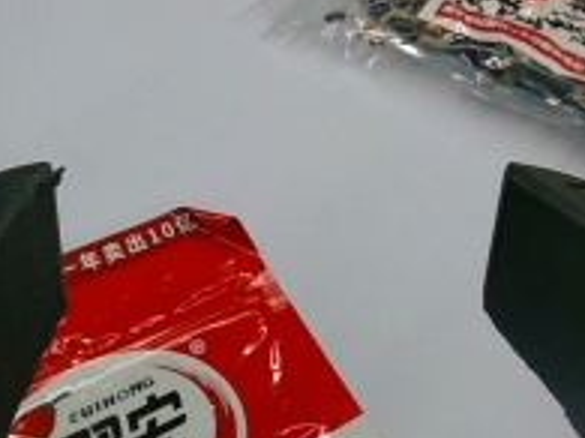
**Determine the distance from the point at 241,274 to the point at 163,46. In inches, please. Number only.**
6

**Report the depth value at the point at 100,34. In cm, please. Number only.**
33

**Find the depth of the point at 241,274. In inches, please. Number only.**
10

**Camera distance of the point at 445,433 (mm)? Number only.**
223

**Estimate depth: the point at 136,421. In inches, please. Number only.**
8

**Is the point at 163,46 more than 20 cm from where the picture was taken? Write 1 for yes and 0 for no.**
1

